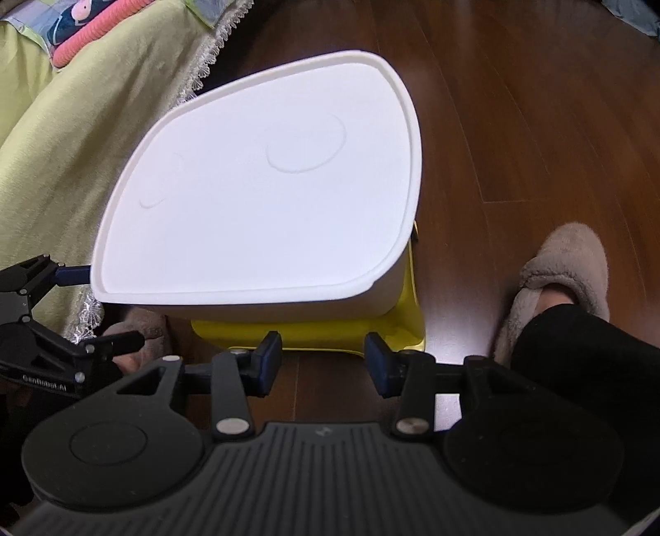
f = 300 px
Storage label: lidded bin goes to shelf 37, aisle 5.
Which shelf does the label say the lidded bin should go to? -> Shelf 37
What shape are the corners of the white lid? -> Rounded
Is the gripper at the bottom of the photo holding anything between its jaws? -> No, nothing
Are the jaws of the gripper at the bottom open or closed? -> Open
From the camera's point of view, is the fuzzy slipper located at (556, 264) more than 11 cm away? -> Yes
